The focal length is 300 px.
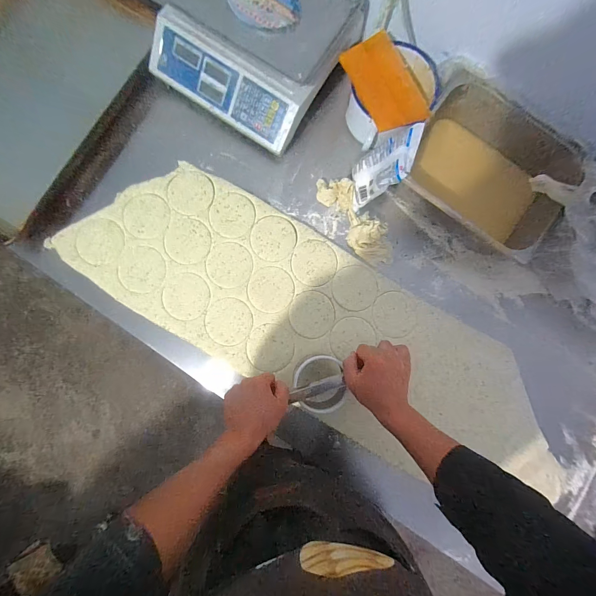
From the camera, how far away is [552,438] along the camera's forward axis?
2.194ft

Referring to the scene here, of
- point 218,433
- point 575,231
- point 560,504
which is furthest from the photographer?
point 560,504

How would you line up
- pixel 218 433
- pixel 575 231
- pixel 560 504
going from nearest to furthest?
pixel 218 433 → pixel 575 231 → pixel 560 504

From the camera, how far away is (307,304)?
0.630m

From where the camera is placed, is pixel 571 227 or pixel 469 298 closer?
pixel 571 227

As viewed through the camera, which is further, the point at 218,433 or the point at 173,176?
the point at 173,176

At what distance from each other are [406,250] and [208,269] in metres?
0.441

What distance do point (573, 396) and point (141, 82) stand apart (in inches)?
46.48

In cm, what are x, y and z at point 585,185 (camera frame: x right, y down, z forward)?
(49.9, -19.5, 53.2)

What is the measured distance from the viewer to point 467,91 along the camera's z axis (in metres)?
0.638

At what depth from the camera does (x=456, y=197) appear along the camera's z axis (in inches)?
33.15

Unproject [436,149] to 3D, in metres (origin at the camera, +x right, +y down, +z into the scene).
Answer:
(0.354, -0.380, 0.777)

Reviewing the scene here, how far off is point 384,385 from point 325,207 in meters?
0.400

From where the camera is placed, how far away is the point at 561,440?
2.184 ft

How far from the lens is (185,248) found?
0.635 m

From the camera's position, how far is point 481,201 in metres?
0.816

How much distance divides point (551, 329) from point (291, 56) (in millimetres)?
786

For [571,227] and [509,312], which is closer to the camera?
[571,227]

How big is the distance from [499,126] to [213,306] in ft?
2.391

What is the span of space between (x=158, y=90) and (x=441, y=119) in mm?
653

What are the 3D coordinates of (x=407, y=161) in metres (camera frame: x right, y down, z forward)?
(0.204, -0.253, 0.561)

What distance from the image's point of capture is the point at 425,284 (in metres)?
0.669

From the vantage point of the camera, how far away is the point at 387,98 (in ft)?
2.030
